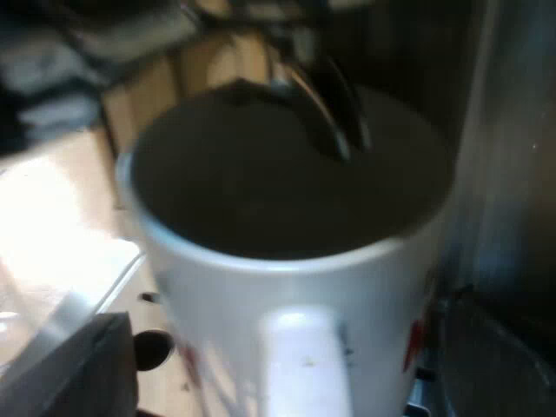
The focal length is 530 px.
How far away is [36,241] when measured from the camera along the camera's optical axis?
0.335 meters

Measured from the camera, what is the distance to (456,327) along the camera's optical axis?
0.351ft

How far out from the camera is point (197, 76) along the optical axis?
0.543ft

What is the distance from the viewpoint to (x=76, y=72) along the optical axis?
80mm

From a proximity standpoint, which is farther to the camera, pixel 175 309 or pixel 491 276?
pixel 491 276

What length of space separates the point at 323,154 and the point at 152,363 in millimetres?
120

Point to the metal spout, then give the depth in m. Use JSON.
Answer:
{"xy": [326, 113], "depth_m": 0.116}

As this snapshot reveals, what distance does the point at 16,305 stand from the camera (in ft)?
0.870

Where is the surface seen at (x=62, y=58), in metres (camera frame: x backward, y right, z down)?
(-0.077, -0.032, -0.023)

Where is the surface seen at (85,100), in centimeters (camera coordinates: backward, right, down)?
(-8.3, -3.1, -1.8)

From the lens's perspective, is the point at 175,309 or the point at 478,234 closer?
the point at 175,309

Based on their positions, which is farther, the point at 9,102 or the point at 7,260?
the point at 7,260

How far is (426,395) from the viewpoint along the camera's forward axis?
188 millimetres

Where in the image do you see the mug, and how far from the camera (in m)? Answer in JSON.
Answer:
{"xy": [261, 287], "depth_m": 0.109}

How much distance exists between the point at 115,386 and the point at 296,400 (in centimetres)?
3.4

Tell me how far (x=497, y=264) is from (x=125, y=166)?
0.133 m

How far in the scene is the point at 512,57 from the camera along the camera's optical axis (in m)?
0.143

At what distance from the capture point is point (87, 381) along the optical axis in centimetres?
8.9

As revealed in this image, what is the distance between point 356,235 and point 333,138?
0.023 meters
